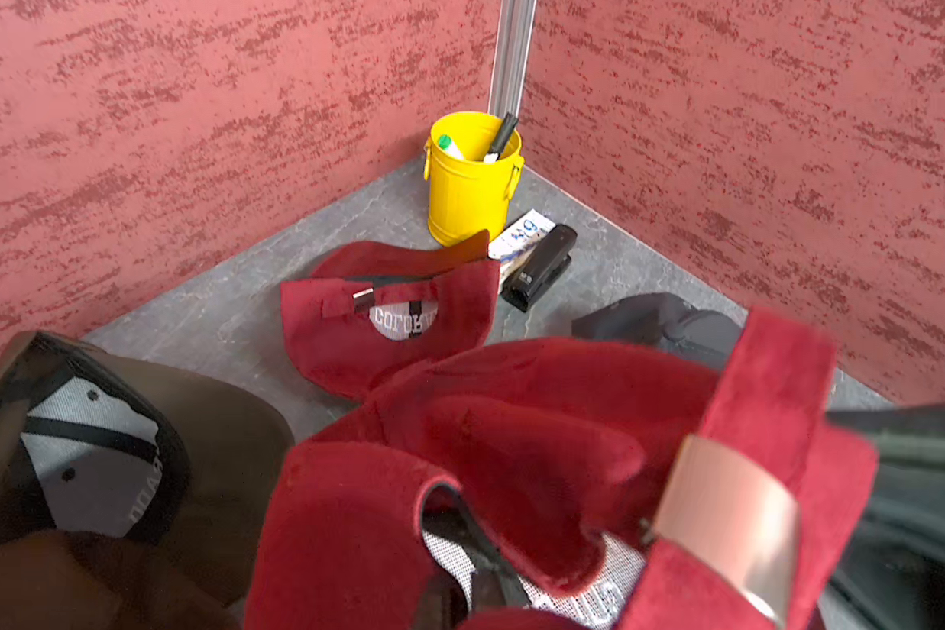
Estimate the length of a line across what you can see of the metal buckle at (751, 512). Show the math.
Actual span ~ 1.8 cm
Endpoints: (709, 567), (778, 479)
Span in pixels = sqrt((778 - 709)**2 + (567 - 479)**2) = 112 px
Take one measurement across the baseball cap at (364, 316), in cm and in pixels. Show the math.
Actual span ~ 18.9 cm
Endpoints: (286, 351), (492, 259)
Span in pixels = sqrt((492 - 286)**2 + (351 - 259)**2) = 226 px
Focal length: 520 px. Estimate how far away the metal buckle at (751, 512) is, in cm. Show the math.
Depth = focal length * actual span / span in pixels = 520 * 1.8 / 112 = 8.4 cm
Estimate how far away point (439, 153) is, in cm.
53.2
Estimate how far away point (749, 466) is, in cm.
8.2
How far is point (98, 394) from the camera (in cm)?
40.8
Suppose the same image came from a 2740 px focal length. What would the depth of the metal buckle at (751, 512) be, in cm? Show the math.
Depth = focal length * actual span / span in pixels = 2740 * 1.8 / 112 = 44.0 cm
